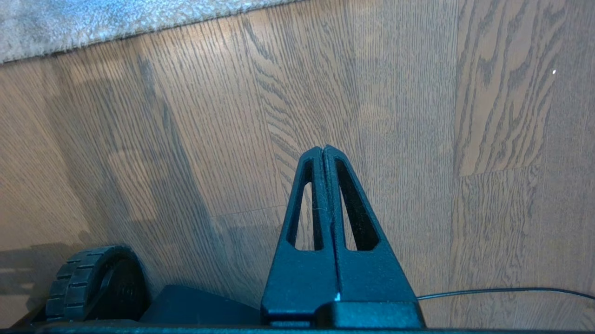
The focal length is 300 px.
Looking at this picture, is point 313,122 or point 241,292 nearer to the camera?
point 313,122

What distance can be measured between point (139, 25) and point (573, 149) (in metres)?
0.600

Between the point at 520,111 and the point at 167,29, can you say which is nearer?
the point at 167,29

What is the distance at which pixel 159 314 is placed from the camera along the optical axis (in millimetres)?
444

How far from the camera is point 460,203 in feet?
1.501

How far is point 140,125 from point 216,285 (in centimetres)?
29.9

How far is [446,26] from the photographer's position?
354 millimetres

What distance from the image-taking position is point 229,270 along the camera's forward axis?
20.32 inches

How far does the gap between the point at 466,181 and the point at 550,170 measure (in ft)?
0.412

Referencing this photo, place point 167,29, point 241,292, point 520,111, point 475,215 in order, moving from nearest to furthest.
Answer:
point 167,29 → point 520,111 → point 475,215 → point 241,292

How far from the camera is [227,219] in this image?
473 millimetres

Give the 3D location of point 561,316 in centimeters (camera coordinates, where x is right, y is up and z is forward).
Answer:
(49.0, -27.3, 56.1)

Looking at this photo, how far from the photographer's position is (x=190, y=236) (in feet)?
1.604

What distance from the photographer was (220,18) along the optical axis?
35.2 centimetres

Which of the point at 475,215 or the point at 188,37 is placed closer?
the point at 188,37

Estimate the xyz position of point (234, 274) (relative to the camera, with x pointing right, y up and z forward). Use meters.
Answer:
(-0.113, -0.180, 0.520)

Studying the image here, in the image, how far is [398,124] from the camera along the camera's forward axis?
0.405 m

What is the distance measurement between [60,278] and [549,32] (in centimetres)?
69.8

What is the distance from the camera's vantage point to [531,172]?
441 millimetres

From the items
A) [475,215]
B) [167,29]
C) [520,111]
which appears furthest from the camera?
[475,215]

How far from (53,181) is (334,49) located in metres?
0.451

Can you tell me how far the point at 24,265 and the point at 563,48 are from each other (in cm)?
87.2

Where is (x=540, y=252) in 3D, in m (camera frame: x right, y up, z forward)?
(0.405, -0.138, 0.503)
